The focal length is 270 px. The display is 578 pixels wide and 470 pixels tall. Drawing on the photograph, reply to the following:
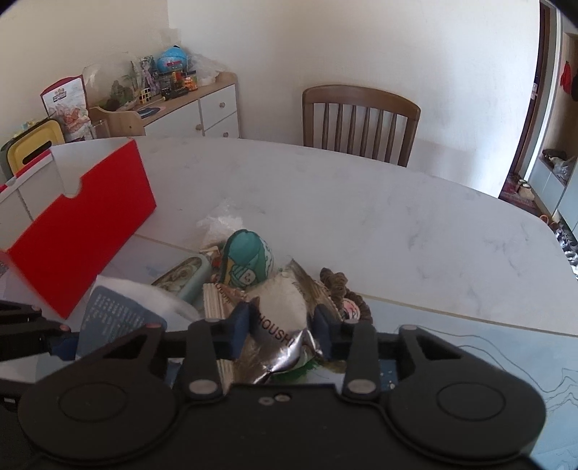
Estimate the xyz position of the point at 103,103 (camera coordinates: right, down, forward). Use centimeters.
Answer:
(-59.7, -47.7, 65.6)

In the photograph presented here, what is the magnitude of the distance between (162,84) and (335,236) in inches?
37.85

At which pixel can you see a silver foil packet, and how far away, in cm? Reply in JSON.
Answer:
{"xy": [285, 318], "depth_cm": 13.2}

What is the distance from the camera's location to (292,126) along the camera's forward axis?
1.105m

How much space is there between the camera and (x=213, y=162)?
0.448 m

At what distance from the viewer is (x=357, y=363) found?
0.067 m

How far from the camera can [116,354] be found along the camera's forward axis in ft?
0.223

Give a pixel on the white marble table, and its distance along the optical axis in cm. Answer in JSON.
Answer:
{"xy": [361, 217], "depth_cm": 32.9}

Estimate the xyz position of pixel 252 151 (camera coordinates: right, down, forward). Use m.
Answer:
(-0.056, -0.173, 0.469)

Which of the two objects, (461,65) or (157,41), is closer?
(461,65)

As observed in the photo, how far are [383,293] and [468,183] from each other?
1108 mm

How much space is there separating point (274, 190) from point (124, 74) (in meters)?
0.850

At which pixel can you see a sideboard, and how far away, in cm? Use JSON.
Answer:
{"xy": [188, 109], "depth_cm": 77.7}

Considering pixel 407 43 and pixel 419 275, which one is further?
pixel 407 43

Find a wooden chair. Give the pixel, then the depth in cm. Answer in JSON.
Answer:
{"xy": [362, 97], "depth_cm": 85.9}

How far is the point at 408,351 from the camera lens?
2.82 inches

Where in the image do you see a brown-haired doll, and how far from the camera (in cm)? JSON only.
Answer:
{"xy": [343, 293], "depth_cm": 19.4}

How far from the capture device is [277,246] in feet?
0.967

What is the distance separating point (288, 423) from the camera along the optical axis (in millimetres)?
47

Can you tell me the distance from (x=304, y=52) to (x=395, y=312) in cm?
104.2

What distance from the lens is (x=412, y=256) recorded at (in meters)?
0.279

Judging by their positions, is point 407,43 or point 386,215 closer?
point 386,215
